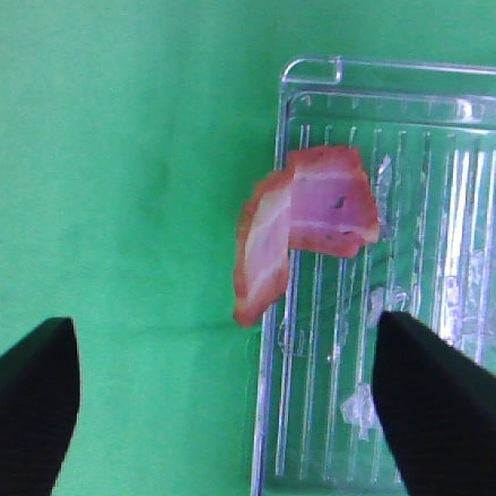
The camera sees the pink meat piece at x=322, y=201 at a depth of 0.247 m.
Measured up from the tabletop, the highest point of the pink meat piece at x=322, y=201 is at 0.097 m.
